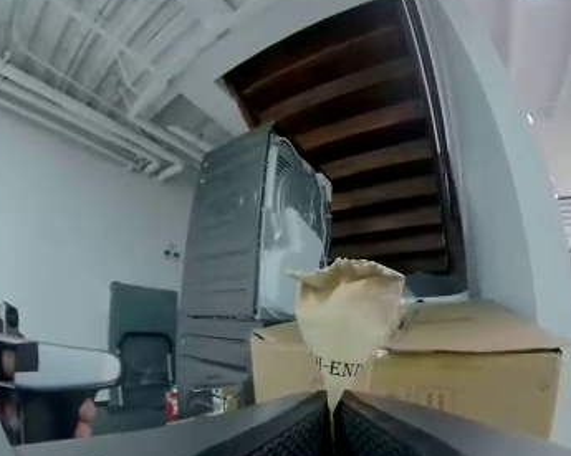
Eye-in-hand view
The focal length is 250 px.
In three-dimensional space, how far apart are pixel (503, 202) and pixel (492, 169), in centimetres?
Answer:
Around 14.8cm, point to point.
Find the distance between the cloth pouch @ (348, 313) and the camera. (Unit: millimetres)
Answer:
It's 88mm away.
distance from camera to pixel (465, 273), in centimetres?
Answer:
The depth is 169.4cm.
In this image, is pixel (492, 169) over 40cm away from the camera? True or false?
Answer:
true
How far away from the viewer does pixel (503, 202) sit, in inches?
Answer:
21.2in from the camera.
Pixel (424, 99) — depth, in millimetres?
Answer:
Pixel (424, 99) sits about 1305mm away.
